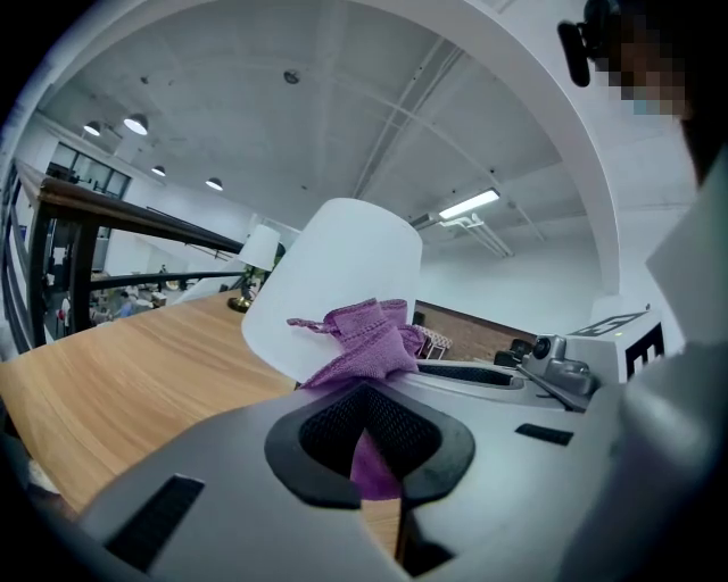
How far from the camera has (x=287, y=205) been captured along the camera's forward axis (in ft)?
17.84

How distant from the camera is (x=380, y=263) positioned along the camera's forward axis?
160 millimetres

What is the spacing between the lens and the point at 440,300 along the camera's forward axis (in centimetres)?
449.1

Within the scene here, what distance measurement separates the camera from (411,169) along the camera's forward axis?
2.81 m

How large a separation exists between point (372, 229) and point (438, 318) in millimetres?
4797

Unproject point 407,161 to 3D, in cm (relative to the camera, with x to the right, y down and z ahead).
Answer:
(83.0, -239.8, 265.2)

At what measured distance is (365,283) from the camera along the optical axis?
154 mm

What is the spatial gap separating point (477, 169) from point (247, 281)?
10.736 feet

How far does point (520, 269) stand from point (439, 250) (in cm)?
277.4

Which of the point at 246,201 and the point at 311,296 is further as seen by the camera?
the point at 246,201

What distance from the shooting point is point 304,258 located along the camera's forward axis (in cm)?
15.5

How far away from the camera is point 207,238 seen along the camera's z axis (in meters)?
0.70

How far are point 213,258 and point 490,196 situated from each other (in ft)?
25.47

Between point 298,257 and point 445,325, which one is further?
point 445,325

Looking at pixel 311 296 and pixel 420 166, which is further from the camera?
pixel 420 166

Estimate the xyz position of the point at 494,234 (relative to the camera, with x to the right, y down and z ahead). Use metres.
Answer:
(2.327, -1.024, 2.521)

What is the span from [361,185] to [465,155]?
3.04 meters

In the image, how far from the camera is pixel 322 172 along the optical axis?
4.09 meters

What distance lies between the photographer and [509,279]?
8.980 feet

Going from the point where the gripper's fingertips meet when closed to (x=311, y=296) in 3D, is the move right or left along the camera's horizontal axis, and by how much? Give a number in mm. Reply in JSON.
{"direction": "left", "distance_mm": 52}

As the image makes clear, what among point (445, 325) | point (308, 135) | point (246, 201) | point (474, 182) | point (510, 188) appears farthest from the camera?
point (246, 201)

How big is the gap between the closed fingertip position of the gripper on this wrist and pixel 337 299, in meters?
0.07

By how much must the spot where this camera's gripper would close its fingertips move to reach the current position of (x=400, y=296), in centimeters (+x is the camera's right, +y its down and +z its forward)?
(3.3, -5.0, 6.8)

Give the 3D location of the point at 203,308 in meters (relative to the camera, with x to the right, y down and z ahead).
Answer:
(-0.613, 0.062, 0.521)

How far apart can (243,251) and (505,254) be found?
408.1 cm

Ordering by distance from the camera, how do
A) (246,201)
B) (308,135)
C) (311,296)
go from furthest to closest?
1. (246,201)
2. (308,135)
3. (311,296)

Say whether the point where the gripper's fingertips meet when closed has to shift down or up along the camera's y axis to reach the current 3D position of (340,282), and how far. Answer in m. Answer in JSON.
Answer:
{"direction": "up", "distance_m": 0.062}
